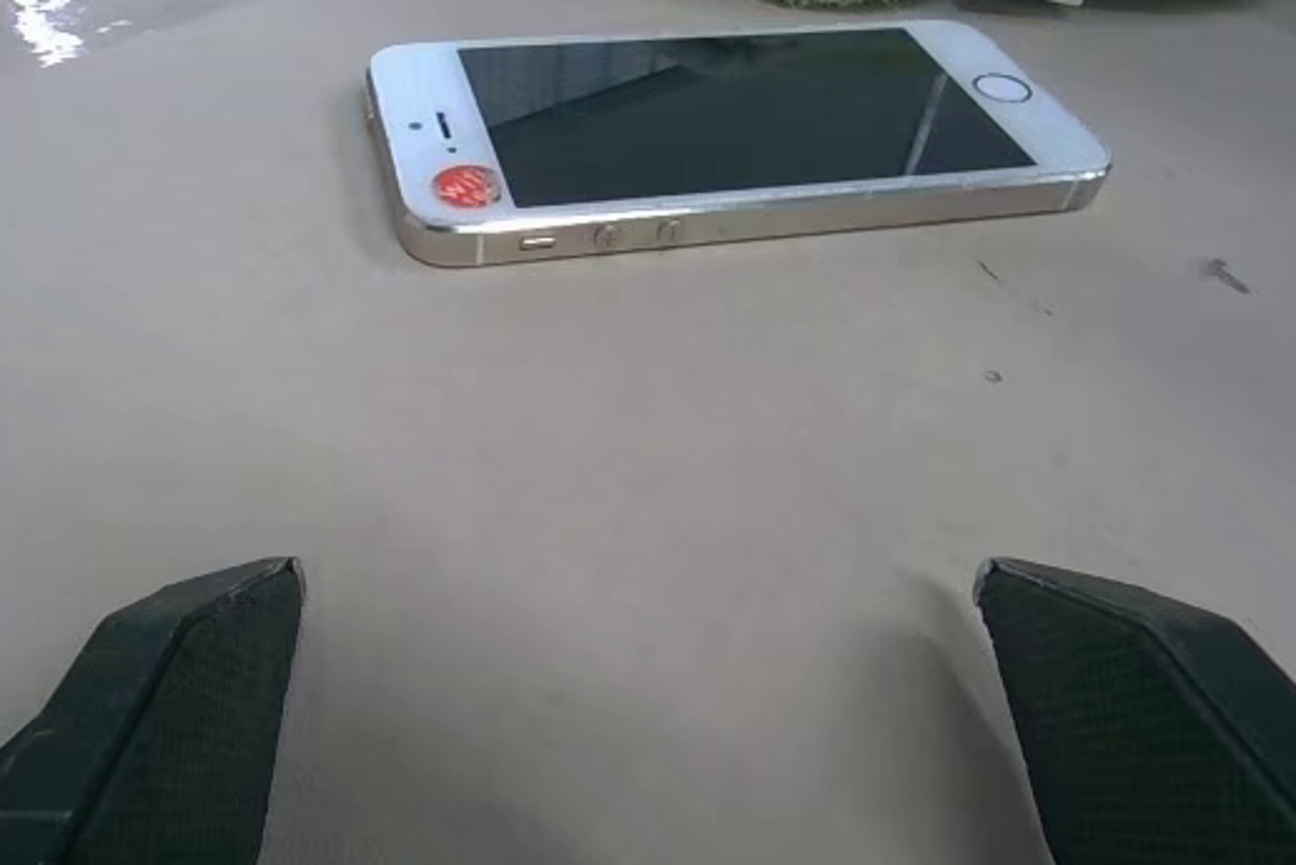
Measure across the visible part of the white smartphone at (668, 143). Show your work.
Physical span: about 12.5 cm
Endpoints: (378, 157), (1085, 125)
Span in the image = sqrt((1085 - 378)^2 + (157 - 125)^2) = 708 px
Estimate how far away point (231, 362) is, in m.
0.134
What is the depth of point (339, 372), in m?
0.134
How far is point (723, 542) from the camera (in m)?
0.118
